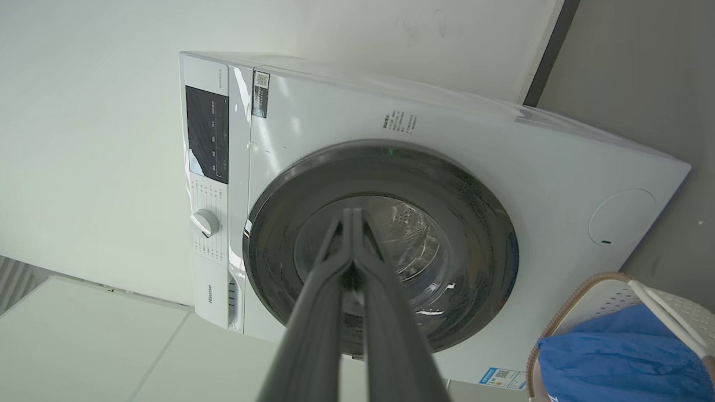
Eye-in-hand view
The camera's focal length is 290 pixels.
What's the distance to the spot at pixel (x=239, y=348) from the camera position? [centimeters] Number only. 127.9
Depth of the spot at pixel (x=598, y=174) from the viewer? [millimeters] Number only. 462
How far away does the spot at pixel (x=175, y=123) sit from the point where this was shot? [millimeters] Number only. 1016
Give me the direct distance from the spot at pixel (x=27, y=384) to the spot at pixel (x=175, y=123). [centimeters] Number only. 110.5
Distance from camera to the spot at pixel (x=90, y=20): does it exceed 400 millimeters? Yes
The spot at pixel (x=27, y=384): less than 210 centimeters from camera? Yes
